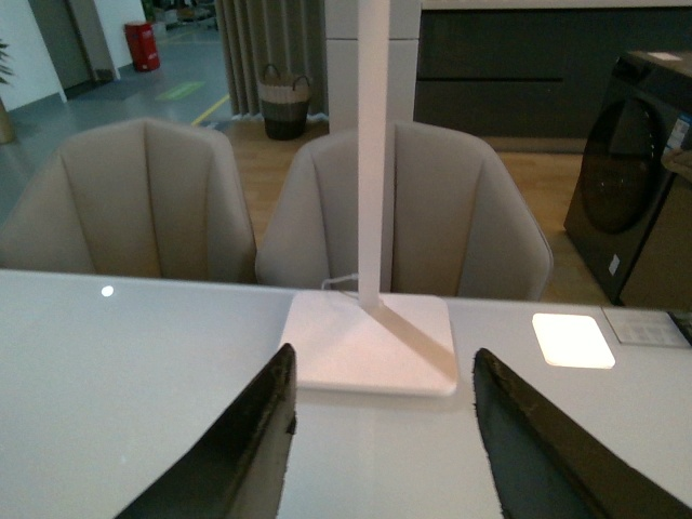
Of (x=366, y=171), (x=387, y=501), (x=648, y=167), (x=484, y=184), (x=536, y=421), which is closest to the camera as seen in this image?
(x=536, y=421)

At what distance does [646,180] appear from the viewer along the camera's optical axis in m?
1.540

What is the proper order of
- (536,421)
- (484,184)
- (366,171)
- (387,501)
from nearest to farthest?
1. (536,421)
2. (387,501)
3. (366,171)
4. (484,184)

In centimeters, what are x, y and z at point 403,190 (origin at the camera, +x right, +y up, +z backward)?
(10.8, 13.8, -80.6)

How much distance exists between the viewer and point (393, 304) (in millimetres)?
617

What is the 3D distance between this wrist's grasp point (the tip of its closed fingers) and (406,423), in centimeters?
42.1

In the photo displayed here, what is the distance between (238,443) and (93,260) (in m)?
0.940

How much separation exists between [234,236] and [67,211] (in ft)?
1.076

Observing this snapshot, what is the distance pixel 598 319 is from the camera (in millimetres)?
619

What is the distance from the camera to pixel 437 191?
30.97 inches

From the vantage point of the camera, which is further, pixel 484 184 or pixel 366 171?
pixel 484 184

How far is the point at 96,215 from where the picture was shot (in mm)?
837

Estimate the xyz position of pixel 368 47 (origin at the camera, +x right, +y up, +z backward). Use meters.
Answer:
(0.021, 0.212, -0.416)

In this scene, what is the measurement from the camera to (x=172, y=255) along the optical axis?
2.887ft

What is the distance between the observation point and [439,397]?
51.6 cm

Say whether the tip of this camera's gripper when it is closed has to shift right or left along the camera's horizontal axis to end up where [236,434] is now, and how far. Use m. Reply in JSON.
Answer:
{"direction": "left", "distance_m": 0.026}

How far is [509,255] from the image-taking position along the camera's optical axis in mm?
740

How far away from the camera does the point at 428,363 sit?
53.0cm

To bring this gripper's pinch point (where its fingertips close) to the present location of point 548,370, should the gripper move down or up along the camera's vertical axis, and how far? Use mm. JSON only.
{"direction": "down", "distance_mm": 113}

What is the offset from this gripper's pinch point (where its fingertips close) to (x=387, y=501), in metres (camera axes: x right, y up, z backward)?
(0.032, -0.208, -0.316)

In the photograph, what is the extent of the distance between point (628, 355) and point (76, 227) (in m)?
0.958

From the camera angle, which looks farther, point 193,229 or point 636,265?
point 636,265

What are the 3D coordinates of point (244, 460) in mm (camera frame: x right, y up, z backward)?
(-15, -30, -65)

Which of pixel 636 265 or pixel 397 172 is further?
pixel 636 265

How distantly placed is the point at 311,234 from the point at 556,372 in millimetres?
456

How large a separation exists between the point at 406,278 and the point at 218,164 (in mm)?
426

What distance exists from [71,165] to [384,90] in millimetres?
671
